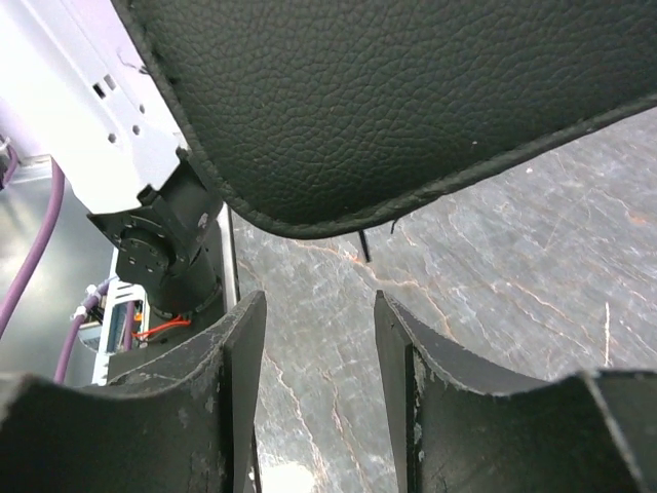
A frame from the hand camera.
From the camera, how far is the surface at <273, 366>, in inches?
About 13.6 inches
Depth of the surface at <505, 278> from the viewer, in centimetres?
About 39.3 centimetres
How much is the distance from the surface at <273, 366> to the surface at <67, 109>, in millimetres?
About 239 millimetres
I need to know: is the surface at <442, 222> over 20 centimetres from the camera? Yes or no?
Yes
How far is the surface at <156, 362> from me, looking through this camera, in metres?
About 0.087 metres
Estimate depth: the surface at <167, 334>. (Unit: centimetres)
About 36.0 centimetres
